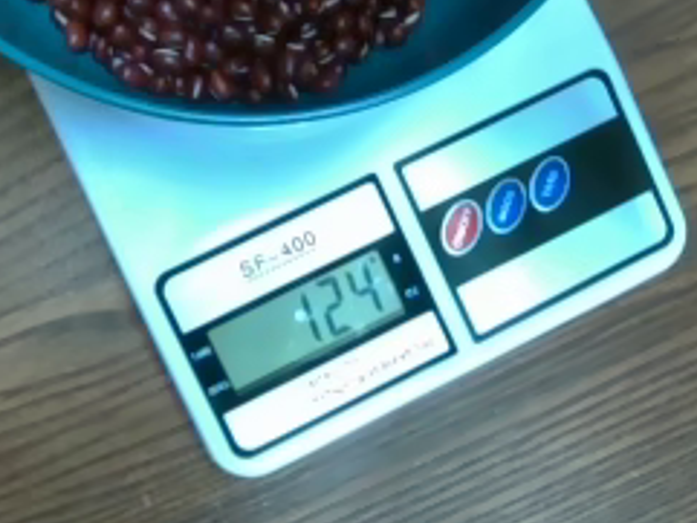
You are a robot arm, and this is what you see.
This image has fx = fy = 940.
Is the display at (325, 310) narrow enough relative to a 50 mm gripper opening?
Yes
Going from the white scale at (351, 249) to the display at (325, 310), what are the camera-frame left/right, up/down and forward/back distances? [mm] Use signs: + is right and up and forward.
[-7, -17, -1]
